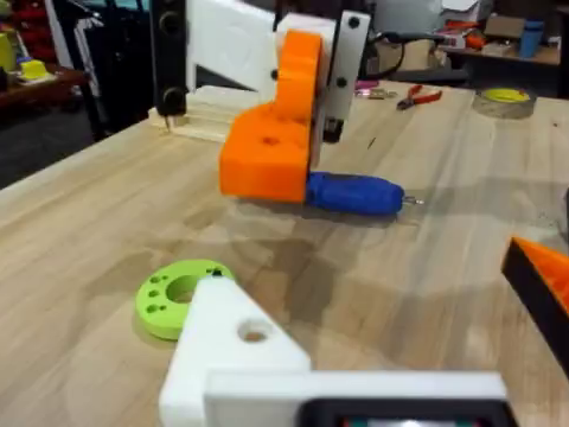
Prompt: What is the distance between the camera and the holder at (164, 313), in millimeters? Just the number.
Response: 366

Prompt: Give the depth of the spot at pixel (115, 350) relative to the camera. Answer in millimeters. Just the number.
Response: 364

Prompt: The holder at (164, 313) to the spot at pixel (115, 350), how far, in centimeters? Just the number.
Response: 5

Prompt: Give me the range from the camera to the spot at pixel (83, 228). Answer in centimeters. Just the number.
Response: 52

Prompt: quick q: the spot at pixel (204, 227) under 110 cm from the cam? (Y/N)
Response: Y

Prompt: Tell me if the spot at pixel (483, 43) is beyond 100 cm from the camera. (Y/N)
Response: Y

